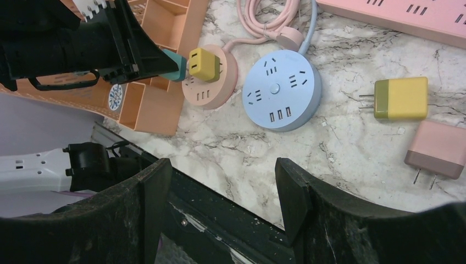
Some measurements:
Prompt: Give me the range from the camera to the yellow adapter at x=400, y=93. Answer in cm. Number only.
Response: 23.4

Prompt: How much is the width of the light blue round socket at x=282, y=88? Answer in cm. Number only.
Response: 10.5

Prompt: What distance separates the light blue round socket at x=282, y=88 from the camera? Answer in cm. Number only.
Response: 31.4

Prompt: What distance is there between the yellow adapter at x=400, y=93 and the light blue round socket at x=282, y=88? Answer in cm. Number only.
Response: 13.1

